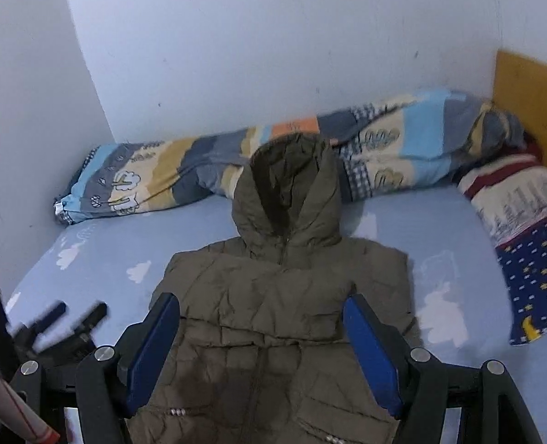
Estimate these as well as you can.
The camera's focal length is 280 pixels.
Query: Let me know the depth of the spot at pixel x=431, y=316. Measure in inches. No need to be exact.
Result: Somewhere near 17 in.
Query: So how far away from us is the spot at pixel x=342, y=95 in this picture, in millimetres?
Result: 1056 mm, roughly.
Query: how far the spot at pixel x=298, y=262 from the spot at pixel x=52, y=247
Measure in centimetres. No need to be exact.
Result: Close to 96 cm.
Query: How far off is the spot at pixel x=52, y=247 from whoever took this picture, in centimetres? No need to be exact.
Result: That's 86 cm.
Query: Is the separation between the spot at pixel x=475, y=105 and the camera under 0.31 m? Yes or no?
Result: No.
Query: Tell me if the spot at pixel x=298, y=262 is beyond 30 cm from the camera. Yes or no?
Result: Yes.
